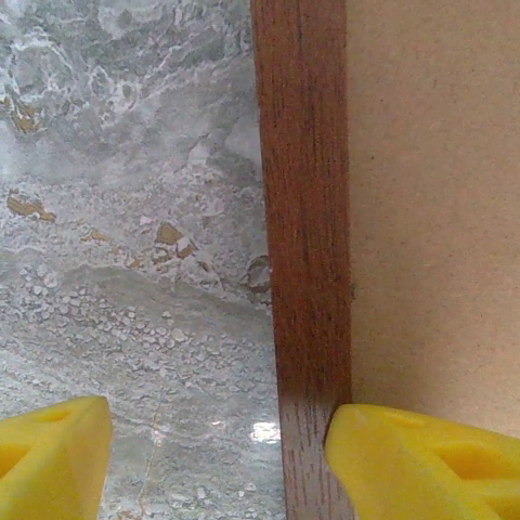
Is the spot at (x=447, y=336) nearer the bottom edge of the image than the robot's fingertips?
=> no
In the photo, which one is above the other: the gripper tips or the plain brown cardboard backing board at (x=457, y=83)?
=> the plain brown cardboard backing board at (x=457, y=83)
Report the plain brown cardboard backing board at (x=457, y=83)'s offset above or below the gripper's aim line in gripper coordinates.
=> 67 mm up
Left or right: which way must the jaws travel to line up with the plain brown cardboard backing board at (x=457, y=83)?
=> right
